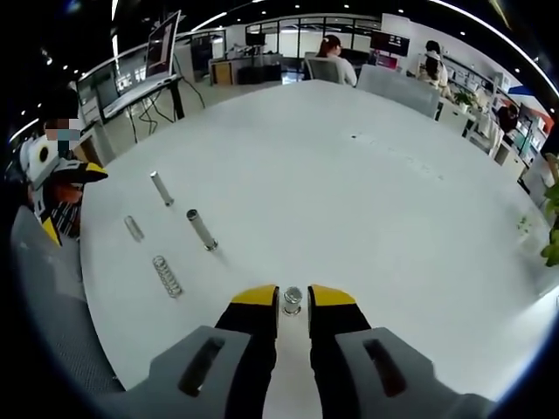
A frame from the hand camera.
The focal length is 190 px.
depth reading for the spot at (400, 136): 41.2 cm.
d_depth(the spot at (304, 269), the spot at (334, 291)): 8.8 cm.
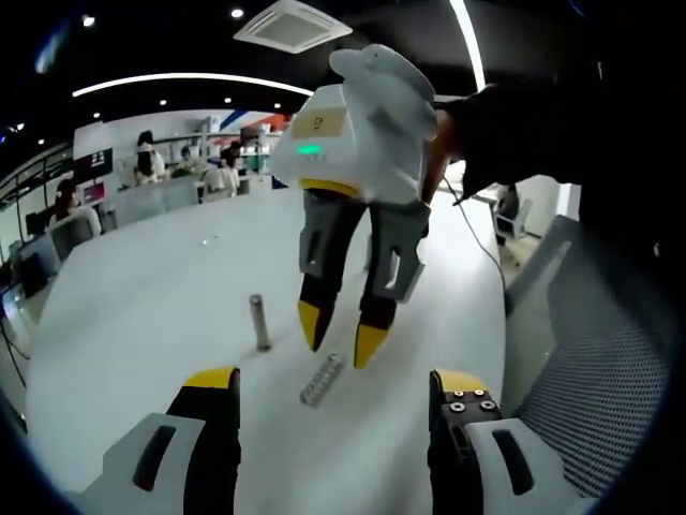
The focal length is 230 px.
depth reading for the spot at (264, 336): 19.2 cm.
d_depth(the spot at (175, 305), the spot at (323, 220)): 8.7 cm.
